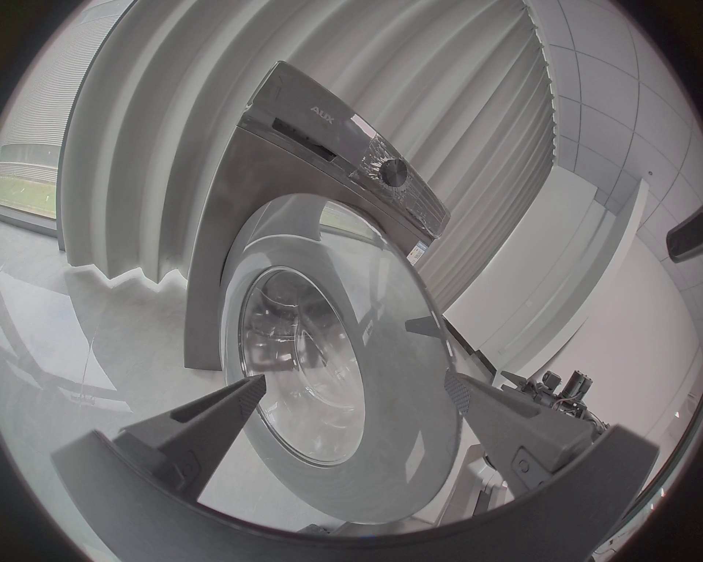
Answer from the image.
What's the camera depth reading for point 391,149 (millimeters)? A rough figure will do. -> 335
In this photo, does point 307,125 lie less than 100mm from the point the shot was taken from? -> no
What depth does the camera see point 304,186 at (millimeters)? A rough figure will do. -> 315
Find the depth of point 452,281. Give it in millimeters. A rough figure will do. -> 1955
Please tell me whether point 460,190 or point 257,165 is farther from the camera. -> point 460,190
